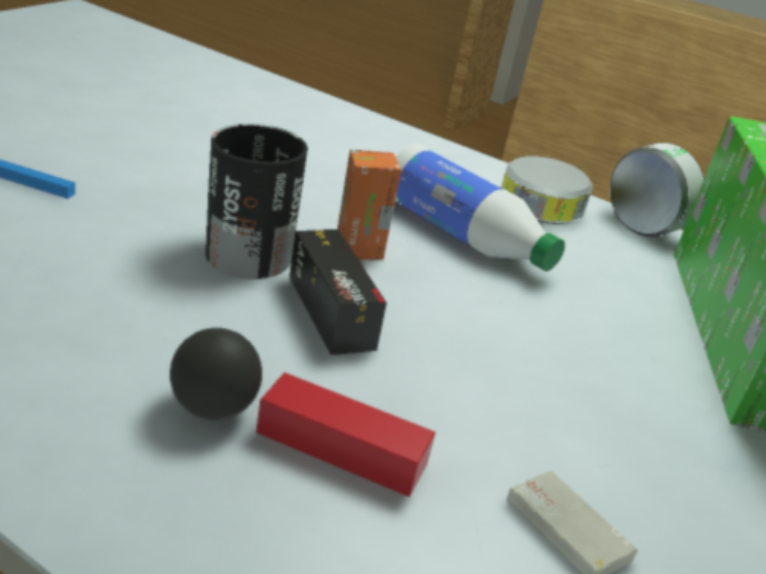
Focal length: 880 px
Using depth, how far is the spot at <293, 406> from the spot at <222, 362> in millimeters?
51
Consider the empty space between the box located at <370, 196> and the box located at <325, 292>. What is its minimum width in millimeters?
29
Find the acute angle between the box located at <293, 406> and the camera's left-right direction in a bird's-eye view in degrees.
21
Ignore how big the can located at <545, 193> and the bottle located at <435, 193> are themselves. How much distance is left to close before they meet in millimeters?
52
